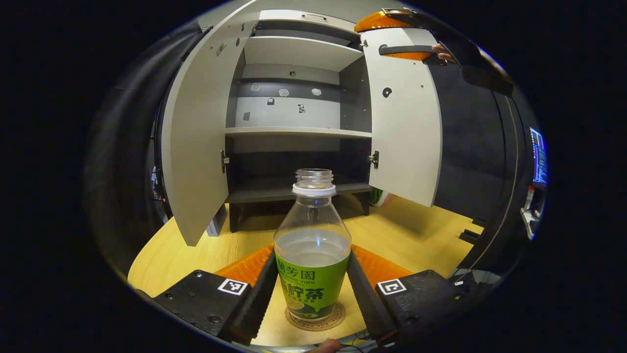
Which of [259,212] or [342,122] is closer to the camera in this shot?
[259,212]

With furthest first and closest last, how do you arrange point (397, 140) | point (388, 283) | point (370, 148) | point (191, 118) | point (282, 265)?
point (370, 148) → point (397, 140) → point (191, 118) → point (282, 265) → point (388, 283)

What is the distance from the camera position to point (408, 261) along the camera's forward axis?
28.3 centimetres

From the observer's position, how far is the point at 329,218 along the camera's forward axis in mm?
115

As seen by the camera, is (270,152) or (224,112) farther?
(270,152)

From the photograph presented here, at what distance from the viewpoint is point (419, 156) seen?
313mm

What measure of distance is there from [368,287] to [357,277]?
0.020m

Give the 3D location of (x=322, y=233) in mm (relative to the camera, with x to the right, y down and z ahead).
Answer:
(7, 45, 107)

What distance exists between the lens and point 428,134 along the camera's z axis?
0.277 metres

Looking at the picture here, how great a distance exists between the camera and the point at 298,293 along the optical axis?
100mm

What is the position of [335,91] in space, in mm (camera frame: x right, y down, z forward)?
(116, -504, 672)

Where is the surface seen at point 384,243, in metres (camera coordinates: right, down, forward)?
(0.197, 0.201, 0.368)

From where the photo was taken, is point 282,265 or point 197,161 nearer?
point 282,265

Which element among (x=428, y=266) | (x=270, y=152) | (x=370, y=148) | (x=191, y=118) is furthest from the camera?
(x=270, y=152)

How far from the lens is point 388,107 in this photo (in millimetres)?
386

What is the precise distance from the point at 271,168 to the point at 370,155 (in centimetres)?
40.0

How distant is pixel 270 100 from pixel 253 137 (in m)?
0.206

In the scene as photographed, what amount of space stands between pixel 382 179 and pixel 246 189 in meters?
0.424

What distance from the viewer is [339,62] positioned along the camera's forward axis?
1.753 feet

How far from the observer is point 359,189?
473mm

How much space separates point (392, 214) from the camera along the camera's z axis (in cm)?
53.0

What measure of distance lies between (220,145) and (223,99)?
0.127 meters

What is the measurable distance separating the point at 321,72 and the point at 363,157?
1.801 ft
